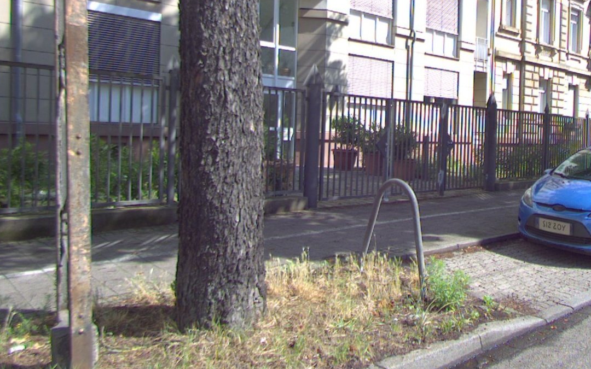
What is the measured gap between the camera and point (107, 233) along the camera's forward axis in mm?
7200

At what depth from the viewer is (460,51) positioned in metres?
20.6

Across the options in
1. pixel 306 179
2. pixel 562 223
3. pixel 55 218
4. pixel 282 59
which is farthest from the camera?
pixel 282 59

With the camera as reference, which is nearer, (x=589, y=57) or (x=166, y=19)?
(x=166, y=19)

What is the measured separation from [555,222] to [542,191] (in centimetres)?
53

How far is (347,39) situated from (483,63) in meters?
7.55

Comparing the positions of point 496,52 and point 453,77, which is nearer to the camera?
point 453,77

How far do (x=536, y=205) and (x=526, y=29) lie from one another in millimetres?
19040

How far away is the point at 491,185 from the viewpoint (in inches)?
493

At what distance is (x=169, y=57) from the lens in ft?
45.1

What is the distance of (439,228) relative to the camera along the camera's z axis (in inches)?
305

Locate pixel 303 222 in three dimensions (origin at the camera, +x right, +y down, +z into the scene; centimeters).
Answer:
(14, 53, 812)

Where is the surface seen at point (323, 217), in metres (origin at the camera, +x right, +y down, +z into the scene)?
(0.46, 0.49, 8.48)

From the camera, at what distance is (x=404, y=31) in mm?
18465

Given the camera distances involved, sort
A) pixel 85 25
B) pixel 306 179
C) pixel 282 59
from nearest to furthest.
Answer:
pixel 85 25 < pixel 306 179 < pixel 282 59

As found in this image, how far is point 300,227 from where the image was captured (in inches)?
302

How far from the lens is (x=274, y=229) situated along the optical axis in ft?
24.8

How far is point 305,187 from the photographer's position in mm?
9368

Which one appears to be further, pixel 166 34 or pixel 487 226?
pixel 166 34

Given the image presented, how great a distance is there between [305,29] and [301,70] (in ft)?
4.01

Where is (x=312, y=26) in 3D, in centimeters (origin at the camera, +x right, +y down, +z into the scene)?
(53, -470, 1659)

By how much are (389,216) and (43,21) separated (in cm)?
858

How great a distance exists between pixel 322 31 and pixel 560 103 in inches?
588
